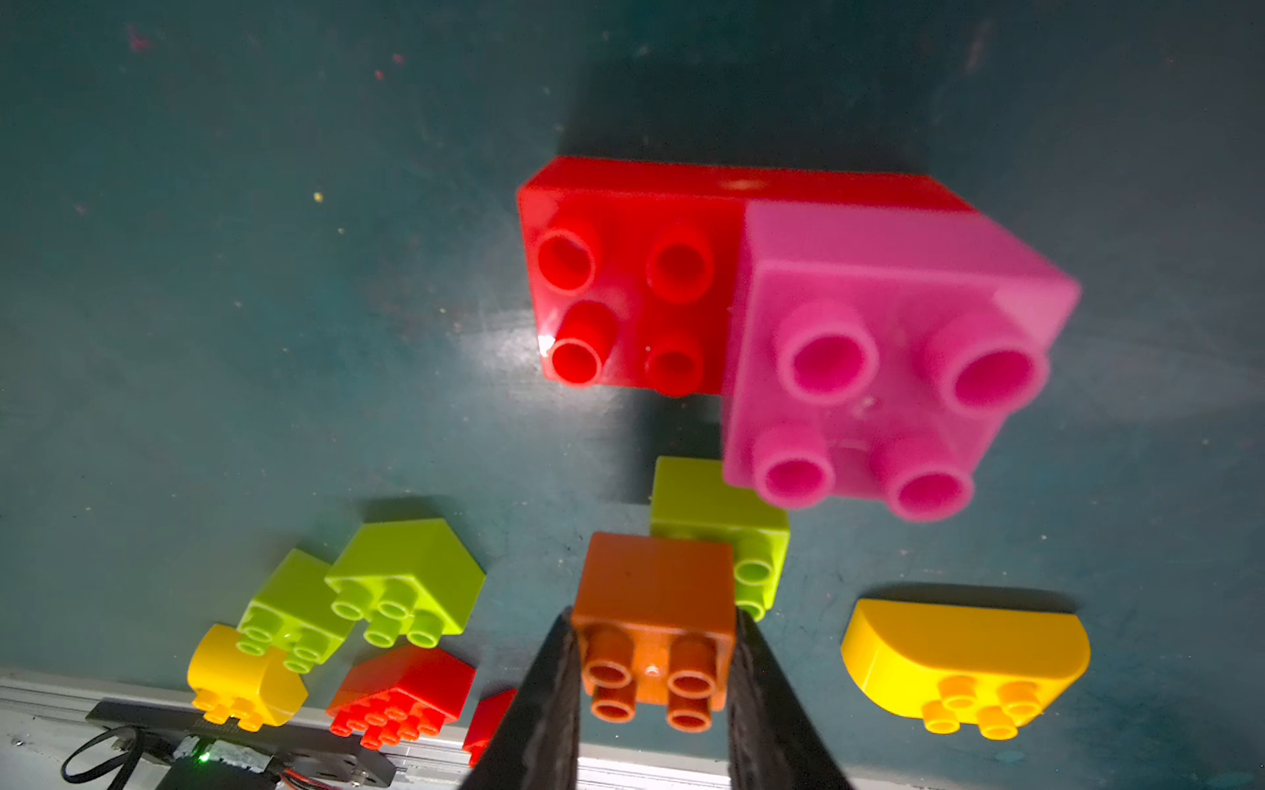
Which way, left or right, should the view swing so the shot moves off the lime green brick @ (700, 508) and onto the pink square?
right
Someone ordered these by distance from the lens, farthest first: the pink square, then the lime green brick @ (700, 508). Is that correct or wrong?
wrong
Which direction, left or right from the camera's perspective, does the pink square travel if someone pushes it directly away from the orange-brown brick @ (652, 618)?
right
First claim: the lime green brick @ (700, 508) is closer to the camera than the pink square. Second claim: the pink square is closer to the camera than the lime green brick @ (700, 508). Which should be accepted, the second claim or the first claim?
the second claim
